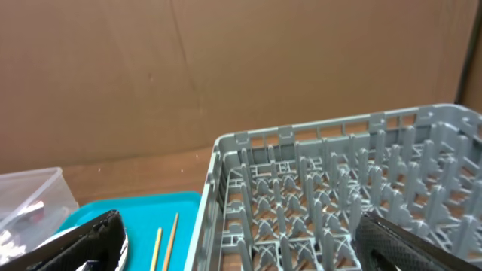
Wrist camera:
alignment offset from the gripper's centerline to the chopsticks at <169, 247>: left: 11.8 cm and down: 27.2 cm
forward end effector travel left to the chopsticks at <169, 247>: 22.2 cm
